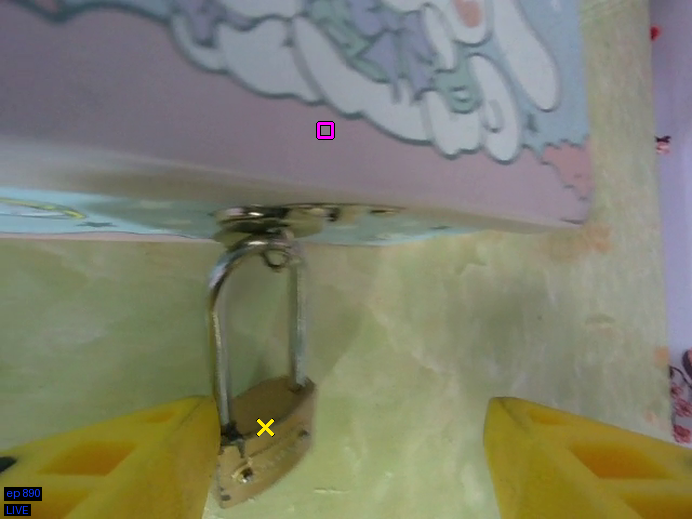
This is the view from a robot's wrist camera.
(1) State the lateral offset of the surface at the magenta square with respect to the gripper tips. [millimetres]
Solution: left: 3 millimeters
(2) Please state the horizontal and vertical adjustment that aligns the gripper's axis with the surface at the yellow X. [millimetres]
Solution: left: 20 millimeters, down: 12 millimeters
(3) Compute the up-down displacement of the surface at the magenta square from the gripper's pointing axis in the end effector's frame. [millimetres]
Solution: up: 60 millimeters
